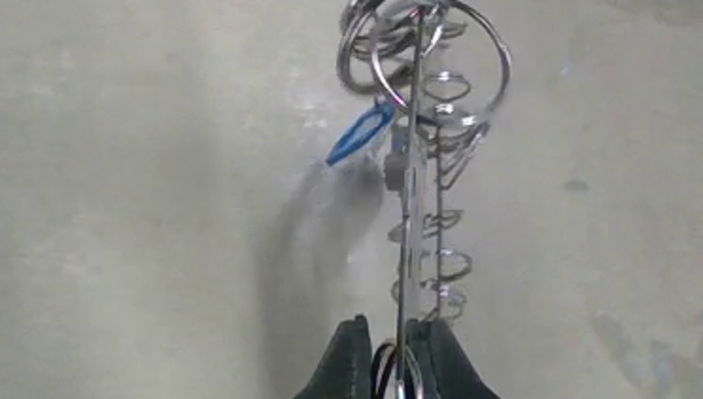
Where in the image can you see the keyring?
(418, 112)

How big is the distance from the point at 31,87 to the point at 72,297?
0.233 feet

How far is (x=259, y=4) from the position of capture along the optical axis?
311 millimetres

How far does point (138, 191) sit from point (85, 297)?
1.49 inches

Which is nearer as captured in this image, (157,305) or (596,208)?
(157,305)

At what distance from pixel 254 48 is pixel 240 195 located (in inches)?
2.27

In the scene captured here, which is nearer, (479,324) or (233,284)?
(233,284)

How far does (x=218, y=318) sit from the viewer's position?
0.27 meters

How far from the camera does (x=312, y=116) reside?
0.30 meters

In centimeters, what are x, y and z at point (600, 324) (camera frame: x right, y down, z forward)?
(9.7, 4.9, 31.6)

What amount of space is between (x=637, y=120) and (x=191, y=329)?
21.2 centimetres

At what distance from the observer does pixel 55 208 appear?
10.40 inches

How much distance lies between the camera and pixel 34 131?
269 mm

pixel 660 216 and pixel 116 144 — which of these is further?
pixel 660 216

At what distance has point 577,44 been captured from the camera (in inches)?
14.05

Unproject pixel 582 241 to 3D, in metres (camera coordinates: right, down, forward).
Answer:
(0.093, 0.017, 0.326)

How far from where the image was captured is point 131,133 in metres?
0.28

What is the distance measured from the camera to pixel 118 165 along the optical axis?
10.81 inches
